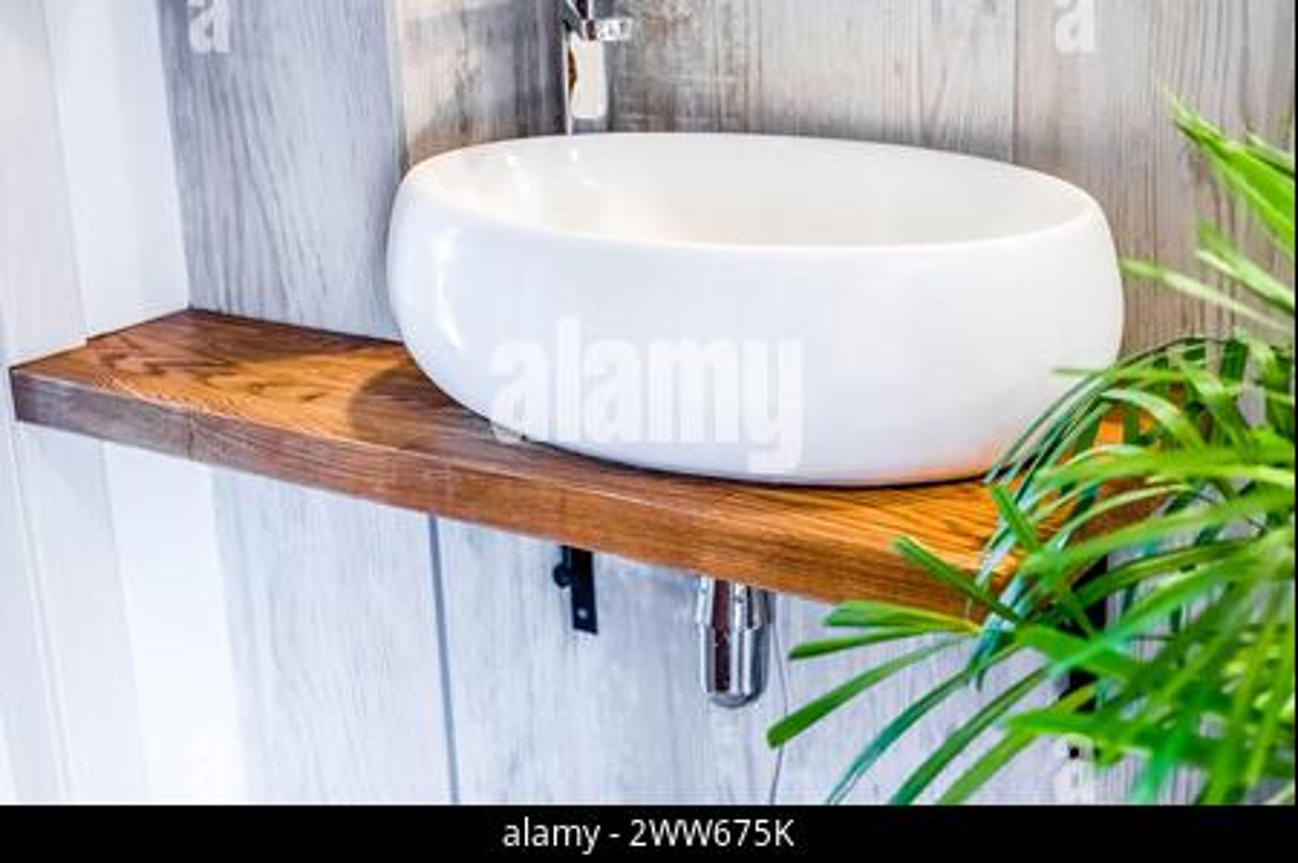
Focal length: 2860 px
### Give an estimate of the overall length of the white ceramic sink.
About 0.5 m.

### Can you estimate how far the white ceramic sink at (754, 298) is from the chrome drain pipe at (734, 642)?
About 0.4 m.

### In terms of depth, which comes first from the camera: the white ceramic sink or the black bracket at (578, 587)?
The white ceramic sink.

